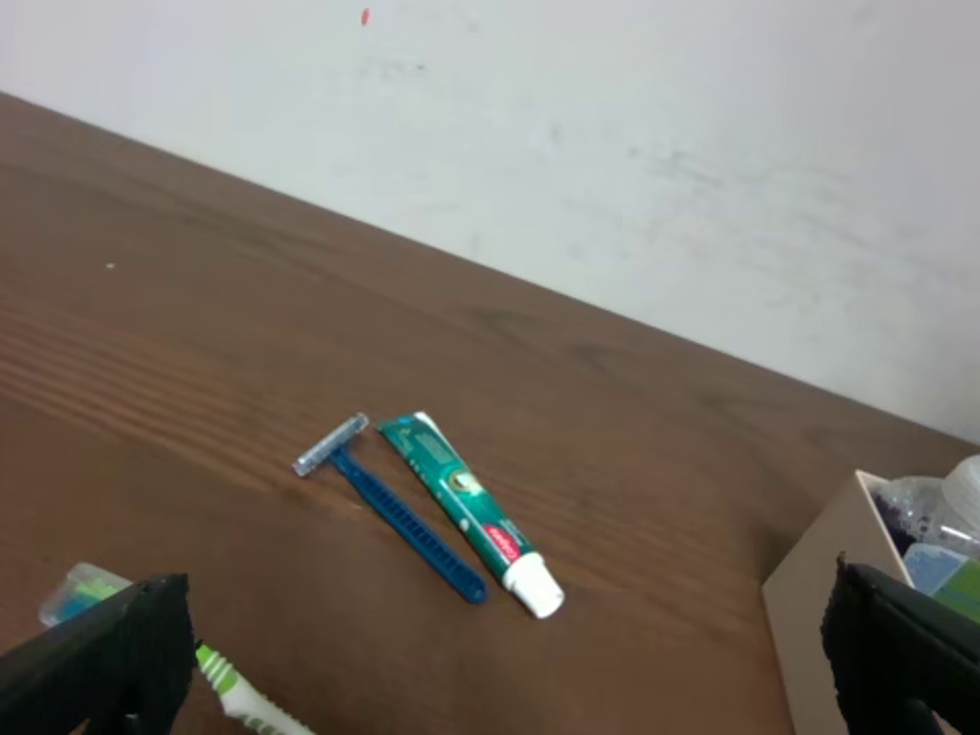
(1) whats the distance gripper tips -> the toothpaste tube at (x=503, y=548)
Measure in cm. Tell me briefly.
Solution: The separation between the fingertips and the toothpaste tube at (x=503, y=548) measures 22.2cm.
